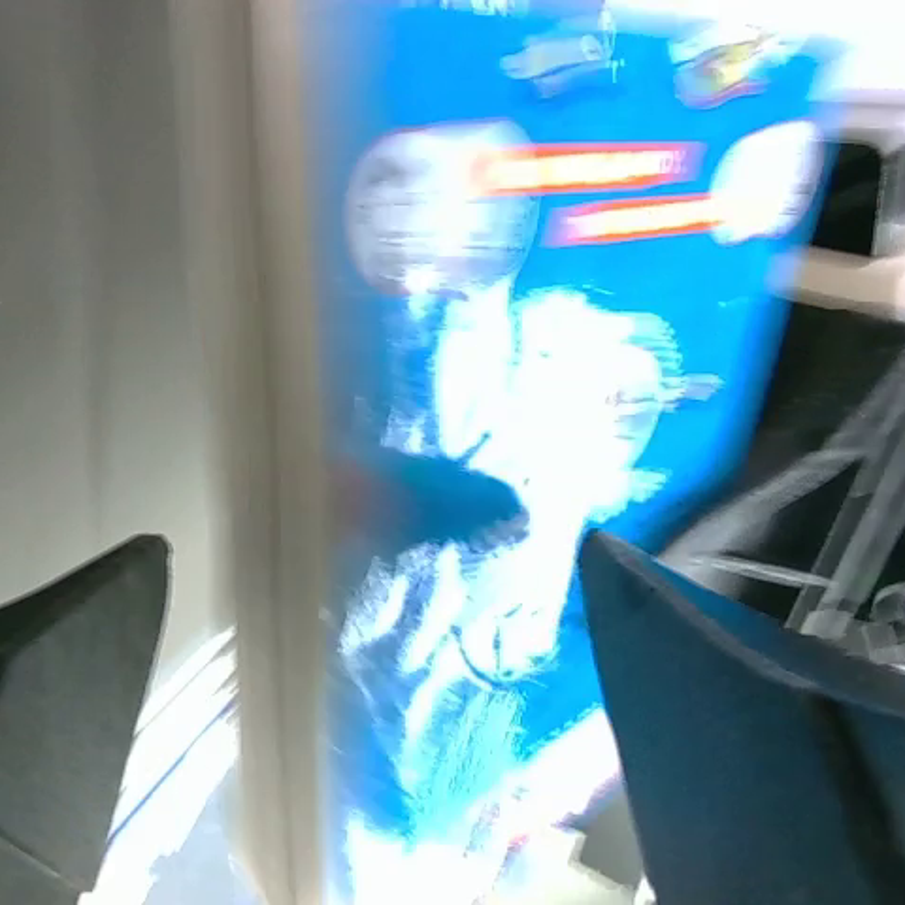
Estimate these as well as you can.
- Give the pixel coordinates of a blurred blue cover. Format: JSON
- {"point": [564, 378]}
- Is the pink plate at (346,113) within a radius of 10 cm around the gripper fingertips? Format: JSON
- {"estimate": null}
